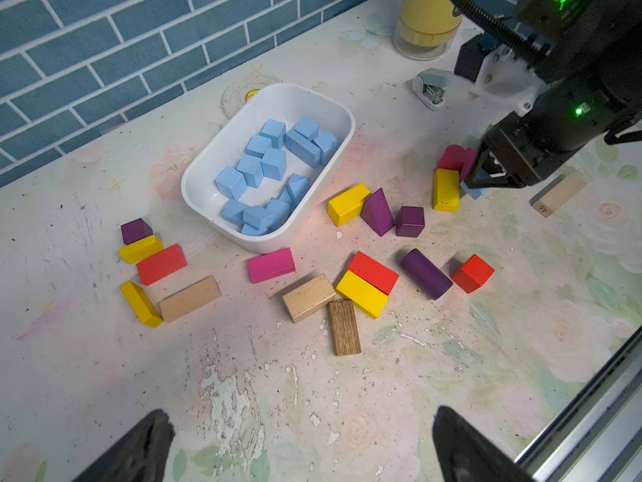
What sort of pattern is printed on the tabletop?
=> A faded floral pattern
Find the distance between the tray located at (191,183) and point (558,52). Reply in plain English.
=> The vector from the tray located at (191,183) to point (558,52) has a length of 369 millimeters.
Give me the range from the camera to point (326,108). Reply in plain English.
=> The z-distance from the camera to point (326,108) is 415 millimeters.
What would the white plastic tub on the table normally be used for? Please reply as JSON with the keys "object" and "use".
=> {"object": "white plastic tub", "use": "holding or storing small items"}
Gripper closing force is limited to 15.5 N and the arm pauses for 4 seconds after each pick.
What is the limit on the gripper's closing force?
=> 15.5 N
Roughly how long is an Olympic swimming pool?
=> 50 metres
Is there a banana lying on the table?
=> No, there is no banana on the table.
